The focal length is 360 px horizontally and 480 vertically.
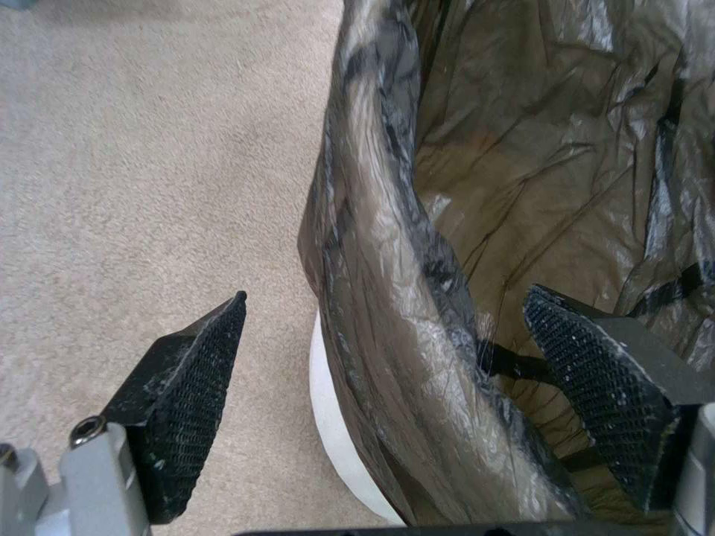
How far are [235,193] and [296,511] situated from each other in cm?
23.4

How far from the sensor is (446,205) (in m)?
0.330

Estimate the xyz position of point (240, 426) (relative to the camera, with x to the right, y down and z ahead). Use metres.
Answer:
(-0.095, 0.096, 0.302)

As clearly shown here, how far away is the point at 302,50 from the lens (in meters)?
0.471

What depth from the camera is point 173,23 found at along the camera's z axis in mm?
431

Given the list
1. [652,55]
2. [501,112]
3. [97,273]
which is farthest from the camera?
[97,273]

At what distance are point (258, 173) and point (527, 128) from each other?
262mm

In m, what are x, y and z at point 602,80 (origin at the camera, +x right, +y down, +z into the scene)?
(0.151, -0.088, 0.220)

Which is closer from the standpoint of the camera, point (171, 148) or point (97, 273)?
point (97, 273)

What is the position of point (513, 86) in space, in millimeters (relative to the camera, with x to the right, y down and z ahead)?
(108, -95, 247)

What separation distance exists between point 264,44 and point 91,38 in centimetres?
18.6

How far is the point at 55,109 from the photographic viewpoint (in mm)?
355

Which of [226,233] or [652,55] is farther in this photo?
[226,233]

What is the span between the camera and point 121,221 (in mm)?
333

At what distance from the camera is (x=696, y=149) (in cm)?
20.3

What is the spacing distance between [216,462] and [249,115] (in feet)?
0.908

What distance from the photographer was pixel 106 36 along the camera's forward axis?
0.399 metres

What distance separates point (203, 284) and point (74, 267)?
104 mm

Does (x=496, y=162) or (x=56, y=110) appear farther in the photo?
(x=56, y=110)

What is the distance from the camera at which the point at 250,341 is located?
12.93 inches

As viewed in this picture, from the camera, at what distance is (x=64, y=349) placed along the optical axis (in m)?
0.287

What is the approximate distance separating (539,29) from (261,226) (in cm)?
26.8

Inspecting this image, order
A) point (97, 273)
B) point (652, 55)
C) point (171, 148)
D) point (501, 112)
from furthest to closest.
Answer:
point (171, 148) > point (97, 273) > point (501, 112) > point (652, 55)
